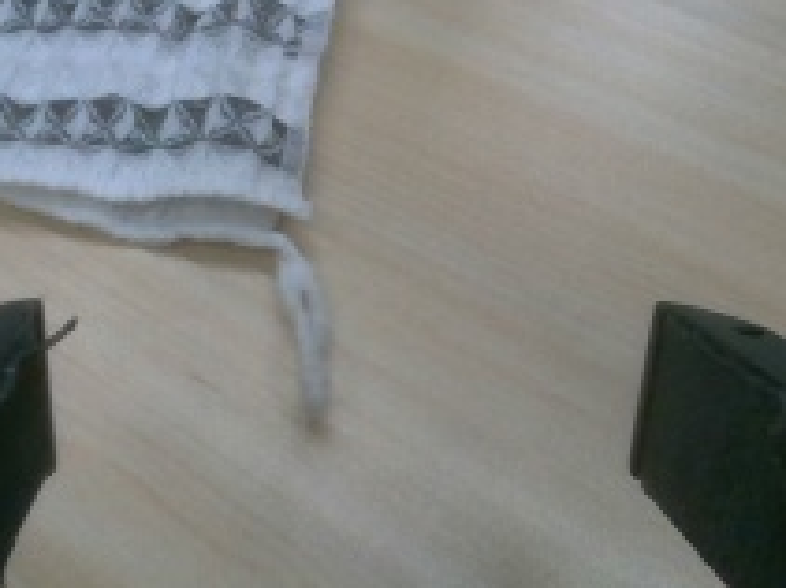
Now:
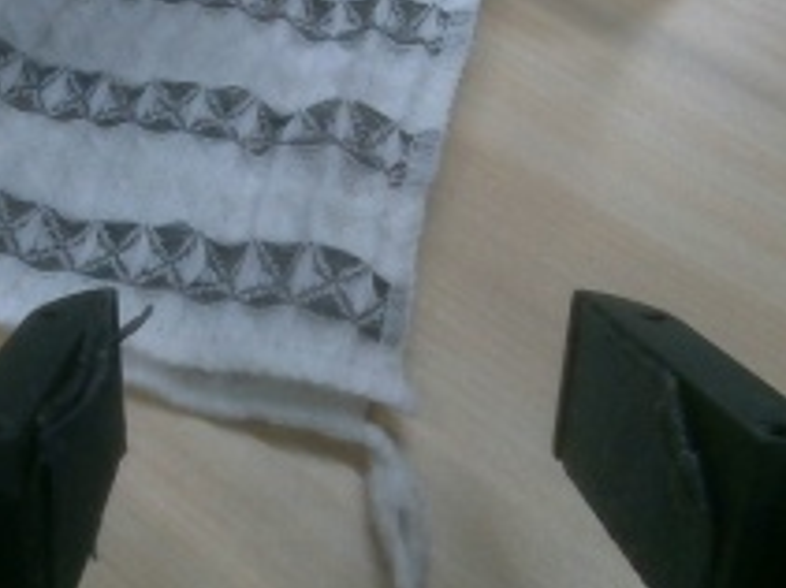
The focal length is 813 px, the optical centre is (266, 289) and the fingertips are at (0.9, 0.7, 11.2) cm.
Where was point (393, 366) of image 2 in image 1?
[292, 187]
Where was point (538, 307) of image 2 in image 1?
[418, 145]
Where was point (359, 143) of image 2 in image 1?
[259, 25]
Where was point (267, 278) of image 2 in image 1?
[186, 129]
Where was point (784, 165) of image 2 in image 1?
[634, 30]
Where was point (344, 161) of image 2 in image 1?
[246, 37]
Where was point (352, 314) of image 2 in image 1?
[253, 144]
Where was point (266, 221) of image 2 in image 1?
[183, 88]
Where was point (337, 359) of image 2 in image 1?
[242, 176]
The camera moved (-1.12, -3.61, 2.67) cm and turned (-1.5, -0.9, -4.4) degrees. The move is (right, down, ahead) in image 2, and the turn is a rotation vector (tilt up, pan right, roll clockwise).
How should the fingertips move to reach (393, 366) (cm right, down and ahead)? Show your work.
Match in image 1: (292, 187)
Lens distortion: small
Corrected for the turn = (292, 187) rotated by (1.5, 0.9, 4.4) degrees = (314, 168)
Parallax in y = 168 − 366 = -198 px
Pixels from centre = 168 − 289 = -121 px
Depth = (focal length × move down − pixels from centre × move ahead) ÷ parallax = (813 × (-3.61) − (-121) × 2.67) ÷ (-198) = (-2934.93 − (-323.07)) ÷ (-198) = -2611.86 ÷ (-198) = 13.2 cm
Right of the camera = (x − centre x) × depth ÷ focal length = (393 − 266) × 13.2 ÷ 813 = 2.1 cm
Down from the camera = (y − centre y) × depth ÷ focal length = (366 − 289) × 13.2 ÷ 813 = 1.3 cm
From the fingertips = (right, down, depth) − fingertips = (2.1, 1.3, 13.2) − (0.9, 0.7, 11.2) = (1.2, 0.6, 2.0) cm
Between the fingers? no
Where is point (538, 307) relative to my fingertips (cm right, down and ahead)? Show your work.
Match in image 1: (418, 145)
Lens distortion: small
Corrected for the turn = (418, 145) rotated by (1.5, 0.9, 4.4) degrees = (444, 135)
Parallax in y = 135 − 307 = -172 px
Pixels from centre = 135 − 289 = -154 px
Depth = (focal length × move down − pixels from centre × move ahead) ÷ parallax = (813 × (-3.61) − (-154) × 2.67) ÷ (-172) = (-2934.93 − (-411.18)) ÷ (-172) = -2523.75 ÷ (-172) = 14.7 cm
Right of the camera = (x − centre x) × depth ÷ focal length = (538 − 266) × 14.7 ÷ 813 = 4.9 cm
Down from the camera = (y − centre y) × depth ÷ focal length = (307 − 289) × 14.7 ÷ 813 = 0.3 cm
From the fingertips = (right, down, depth) − fingertips = (4.9, 0.3, 14.7) − (0.9, 0.7, 11.2) = (4.0, -0.4, 3.5) cm
Between the fingers? no
